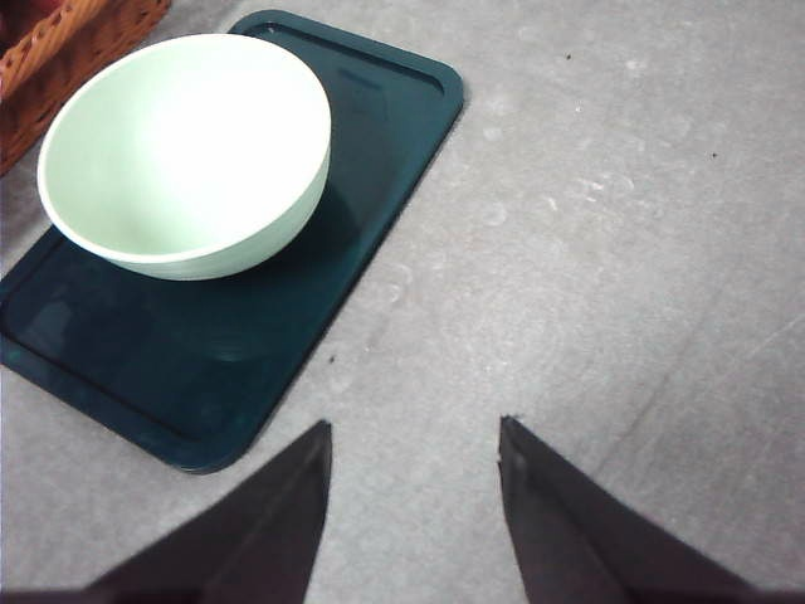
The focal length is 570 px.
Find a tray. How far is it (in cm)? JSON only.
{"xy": [183, 368], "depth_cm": 27.5}
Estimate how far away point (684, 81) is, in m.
0.345
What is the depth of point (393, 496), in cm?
24.8
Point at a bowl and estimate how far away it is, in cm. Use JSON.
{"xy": [185, 160], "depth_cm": 31.0}
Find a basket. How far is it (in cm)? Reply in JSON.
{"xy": [84, 34], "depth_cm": 33.1}
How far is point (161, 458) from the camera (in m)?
0.254
